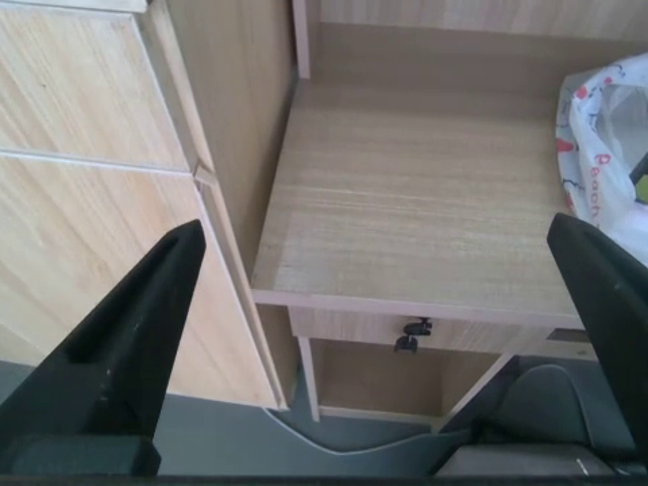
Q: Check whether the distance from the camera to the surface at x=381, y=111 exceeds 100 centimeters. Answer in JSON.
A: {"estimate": false}
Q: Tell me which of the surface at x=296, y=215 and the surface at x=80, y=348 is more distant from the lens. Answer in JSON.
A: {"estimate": "surface at x=296, y=215"}
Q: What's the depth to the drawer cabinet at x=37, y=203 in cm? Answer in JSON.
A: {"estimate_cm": 43.4}
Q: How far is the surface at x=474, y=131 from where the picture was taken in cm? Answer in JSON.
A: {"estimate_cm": 55.5}
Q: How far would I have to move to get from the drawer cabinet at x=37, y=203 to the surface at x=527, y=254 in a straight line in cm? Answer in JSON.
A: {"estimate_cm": 48.8}
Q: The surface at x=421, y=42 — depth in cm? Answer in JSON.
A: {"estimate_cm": 66.6}
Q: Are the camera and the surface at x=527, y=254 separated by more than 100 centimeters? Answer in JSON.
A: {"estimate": false}
